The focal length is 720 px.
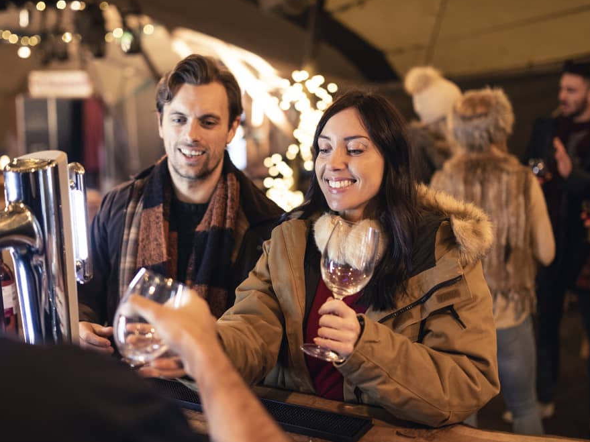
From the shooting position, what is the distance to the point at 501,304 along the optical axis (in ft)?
11.5

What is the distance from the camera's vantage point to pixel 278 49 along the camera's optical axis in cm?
749

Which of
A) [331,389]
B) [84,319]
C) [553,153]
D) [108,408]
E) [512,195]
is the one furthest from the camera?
[553,153]

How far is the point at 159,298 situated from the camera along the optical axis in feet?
4.23

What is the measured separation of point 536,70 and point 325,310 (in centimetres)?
483

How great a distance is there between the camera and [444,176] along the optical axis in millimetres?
3718

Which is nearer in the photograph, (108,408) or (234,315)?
(108,408)

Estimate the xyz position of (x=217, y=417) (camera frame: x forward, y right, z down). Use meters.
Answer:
(1.08, -0.11, 0.29)

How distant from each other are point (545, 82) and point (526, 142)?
56 cm

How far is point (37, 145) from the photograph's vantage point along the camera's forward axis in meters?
12.2

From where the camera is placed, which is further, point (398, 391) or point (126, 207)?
point (126, 207)

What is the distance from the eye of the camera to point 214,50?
985cm

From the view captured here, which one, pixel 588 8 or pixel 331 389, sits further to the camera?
pixel 588 8

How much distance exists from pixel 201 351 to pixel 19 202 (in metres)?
0.50

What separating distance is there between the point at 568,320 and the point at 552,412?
6.43ft

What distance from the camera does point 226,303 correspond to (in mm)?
2460

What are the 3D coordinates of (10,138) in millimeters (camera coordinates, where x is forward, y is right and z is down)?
(12530, -4949, -1436)

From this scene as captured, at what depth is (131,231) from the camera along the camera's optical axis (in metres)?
2.51

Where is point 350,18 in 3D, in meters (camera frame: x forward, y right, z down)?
(7.02, 0.54, -1.98)

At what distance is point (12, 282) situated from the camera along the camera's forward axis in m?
1.86

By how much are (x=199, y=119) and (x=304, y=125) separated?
2844 millimetres

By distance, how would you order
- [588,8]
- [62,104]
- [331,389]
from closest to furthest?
[331,389] < [588,8] < [62,104]

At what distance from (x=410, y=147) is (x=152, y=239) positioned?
95 centimetres
